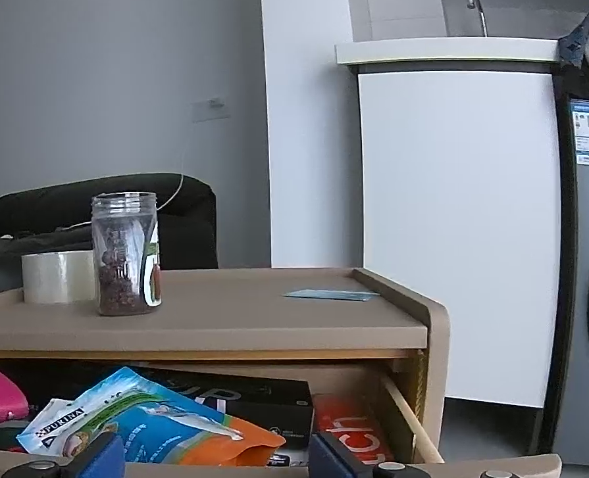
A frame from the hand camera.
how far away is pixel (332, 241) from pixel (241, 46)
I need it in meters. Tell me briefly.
The real-world distance between pixel (241, 46) and pixel (332, 241) is approximately 1.02m.
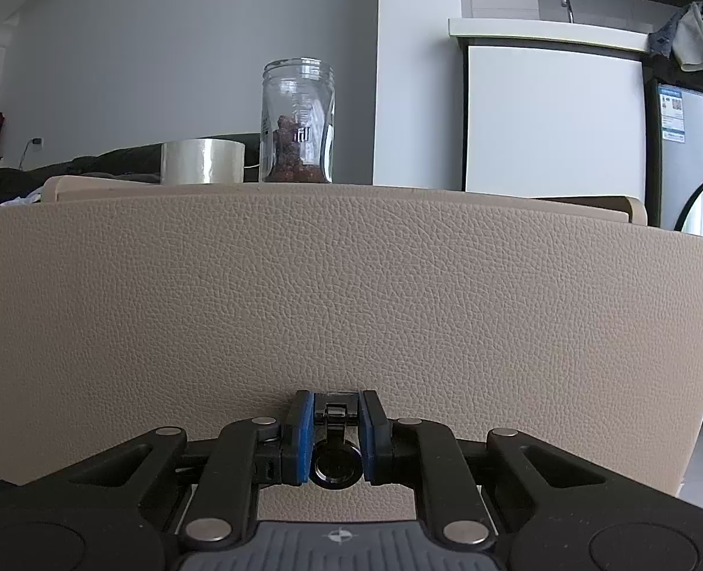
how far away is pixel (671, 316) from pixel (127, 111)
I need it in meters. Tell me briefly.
The real-world distance between pixel (127, 111) and pixel (671, 316) is approximately 2.72m.
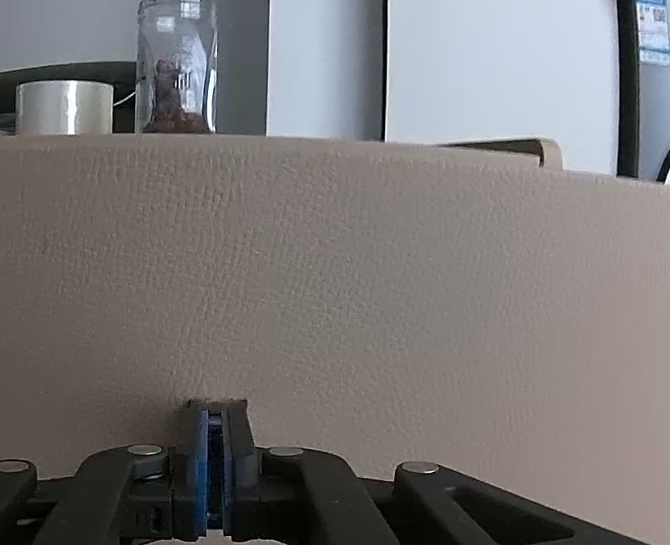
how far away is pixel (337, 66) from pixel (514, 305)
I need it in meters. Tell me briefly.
The real-world distance between pixel (514, 305) and pixel (337, 66) is approximately 1.18m.
